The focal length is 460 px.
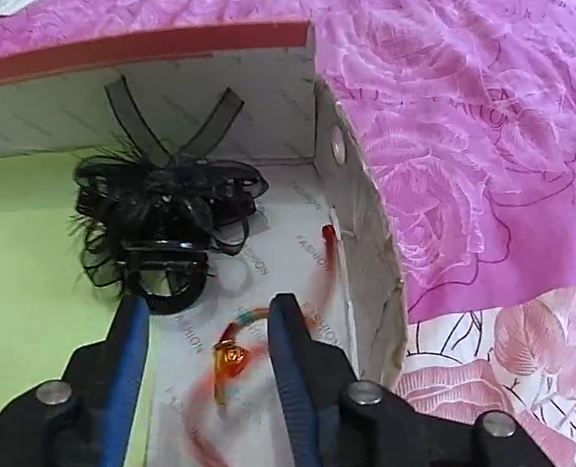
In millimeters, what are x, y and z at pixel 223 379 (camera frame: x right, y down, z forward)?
(-23, 55, 164)

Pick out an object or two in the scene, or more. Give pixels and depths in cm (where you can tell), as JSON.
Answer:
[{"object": "black clip", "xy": [167, 219], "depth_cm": 17.3}, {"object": "box", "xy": [85, 51], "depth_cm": 16.8}, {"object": "red bracelet", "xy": [234, 350]}]

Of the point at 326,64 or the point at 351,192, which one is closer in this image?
the point at 351,192

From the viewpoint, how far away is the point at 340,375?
0.090 m

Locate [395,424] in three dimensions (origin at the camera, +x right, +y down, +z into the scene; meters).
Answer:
(0.020, 0.033, 0.075)

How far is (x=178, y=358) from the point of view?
170 millimetres

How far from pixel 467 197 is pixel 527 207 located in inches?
1.27

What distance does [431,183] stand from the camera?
218 mm

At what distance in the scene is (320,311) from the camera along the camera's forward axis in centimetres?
18.0

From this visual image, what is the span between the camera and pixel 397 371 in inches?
4.54

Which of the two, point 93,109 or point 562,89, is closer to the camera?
point 93,109

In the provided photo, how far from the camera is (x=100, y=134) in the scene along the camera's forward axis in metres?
0.211

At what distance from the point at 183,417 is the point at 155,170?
0.320ft

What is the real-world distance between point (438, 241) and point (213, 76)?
0.122 metres

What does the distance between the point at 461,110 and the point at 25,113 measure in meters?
0.240

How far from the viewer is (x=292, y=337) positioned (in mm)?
102

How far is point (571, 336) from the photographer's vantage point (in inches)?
6.38

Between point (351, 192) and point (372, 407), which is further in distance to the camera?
point (351, 192)
